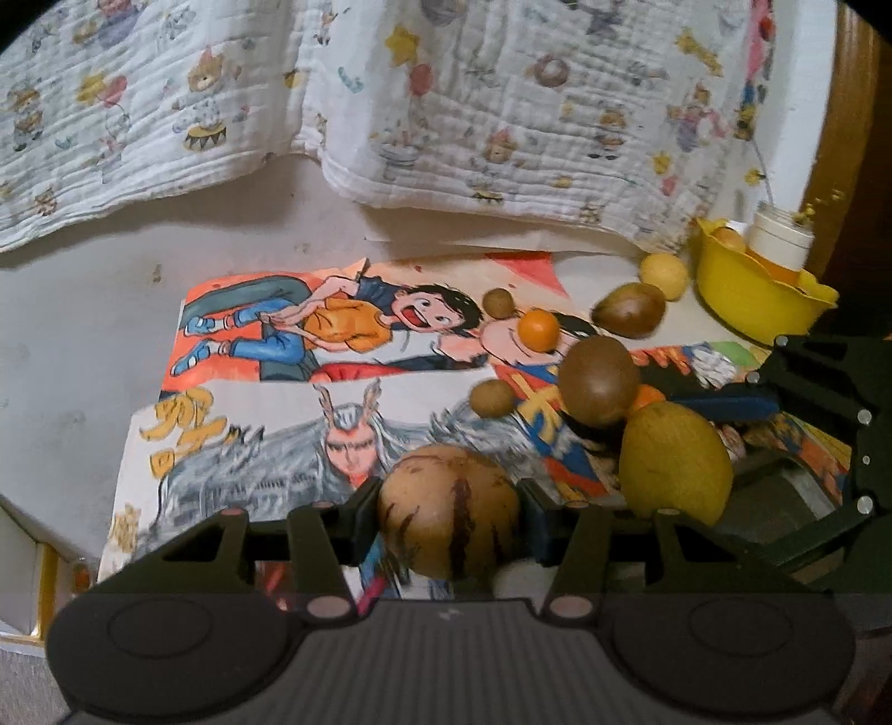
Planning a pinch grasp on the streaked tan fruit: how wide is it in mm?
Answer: about 47 mm
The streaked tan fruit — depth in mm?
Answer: about 123 mm
